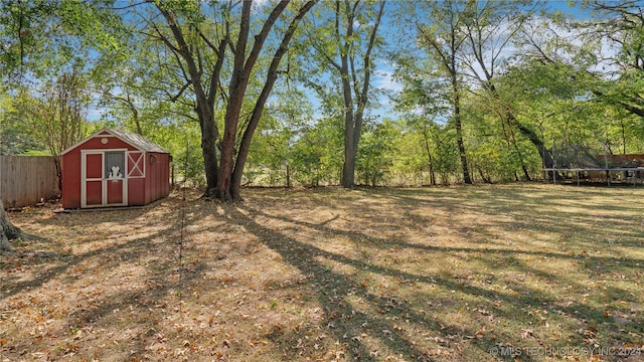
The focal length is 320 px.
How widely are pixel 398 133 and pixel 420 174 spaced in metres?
2.60

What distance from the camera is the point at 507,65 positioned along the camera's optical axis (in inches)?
650

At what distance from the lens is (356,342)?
2.52 m

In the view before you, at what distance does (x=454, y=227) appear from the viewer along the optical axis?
645 cm

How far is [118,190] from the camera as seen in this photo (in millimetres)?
9188

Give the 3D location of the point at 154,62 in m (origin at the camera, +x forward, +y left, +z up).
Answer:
(12.54, 6.50, 4.58)

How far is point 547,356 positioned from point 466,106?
665 inches

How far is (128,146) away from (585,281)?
33.7 feet

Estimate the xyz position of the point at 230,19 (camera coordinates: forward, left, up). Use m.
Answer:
(9.95, 2.80, 4.97)

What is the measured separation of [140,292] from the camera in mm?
3514

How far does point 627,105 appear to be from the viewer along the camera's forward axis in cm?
1514

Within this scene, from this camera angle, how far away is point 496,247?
195 inches

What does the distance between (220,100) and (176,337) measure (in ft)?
43.3

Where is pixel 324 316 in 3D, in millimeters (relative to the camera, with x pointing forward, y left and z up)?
(2951, -23, -1235)

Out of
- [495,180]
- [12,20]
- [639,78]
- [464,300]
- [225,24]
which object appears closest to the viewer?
[464,300]

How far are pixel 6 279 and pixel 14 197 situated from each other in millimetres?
7011

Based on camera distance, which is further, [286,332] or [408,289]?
[408,289]

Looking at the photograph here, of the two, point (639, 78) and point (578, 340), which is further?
point (639, 78)

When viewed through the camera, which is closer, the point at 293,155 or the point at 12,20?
the point at 12,20

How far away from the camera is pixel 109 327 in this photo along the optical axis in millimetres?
2781

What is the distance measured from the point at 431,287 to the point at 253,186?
13306mm

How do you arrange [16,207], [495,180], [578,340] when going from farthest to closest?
1. [495,180]
2. [16,207]
3. [578,340]

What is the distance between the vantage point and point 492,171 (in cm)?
1736
